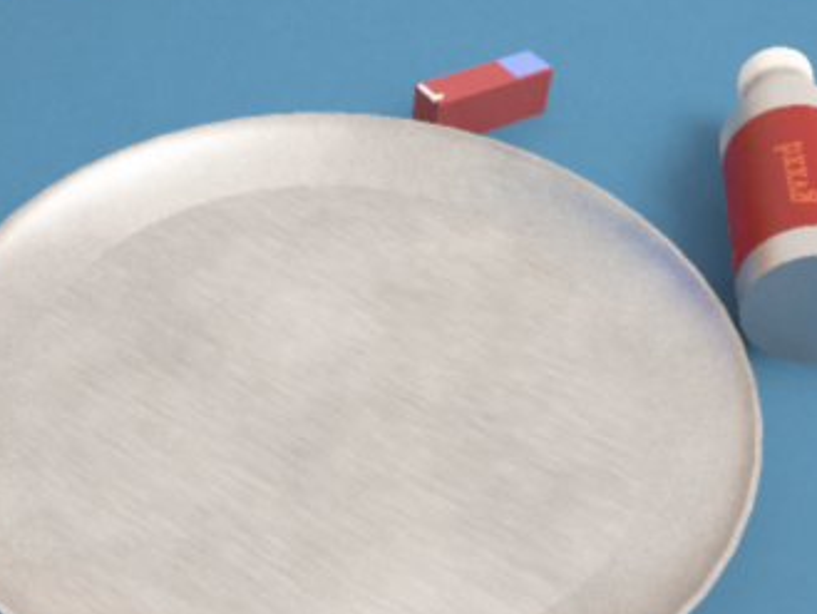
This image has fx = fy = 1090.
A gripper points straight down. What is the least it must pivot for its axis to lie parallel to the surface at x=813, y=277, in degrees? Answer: 0
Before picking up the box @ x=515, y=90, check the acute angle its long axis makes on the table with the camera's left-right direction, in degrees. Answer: 34
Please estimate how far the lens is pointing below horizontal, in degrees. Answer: 43
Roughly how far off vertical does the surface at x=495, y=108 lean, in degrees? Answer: 0
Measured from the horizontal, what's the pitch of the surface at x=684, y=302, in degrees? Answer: 33
